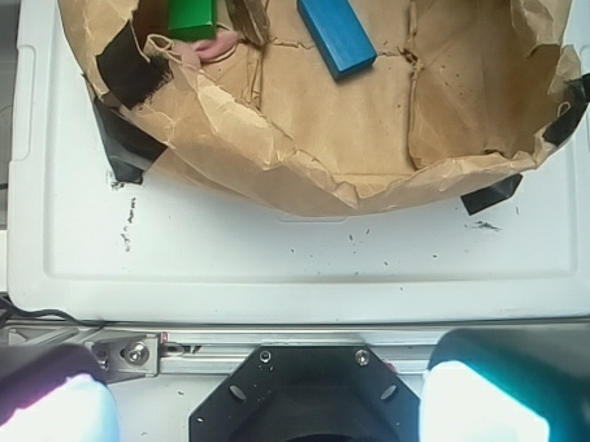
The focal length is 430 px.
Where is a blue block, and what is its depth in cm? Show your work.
Pixel: (342, 40)
Opposite edges: (315, 40), (356, 18)
Size in the image = √((356 − 315)² + (40 − 18)²) = 47 px
Physical size ≈ 3.1 cm
Distance from the camera = focal length × physical size ÷ size in the image = 430 × 3.1 ÷ 47 = 28.4 cm
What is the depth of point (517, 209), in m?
0.281
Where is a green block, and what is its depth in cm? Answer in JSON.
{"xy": [191, 18], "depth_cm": 27.1}
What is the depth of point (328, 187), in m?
0.157
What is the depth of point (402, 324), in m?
0.279
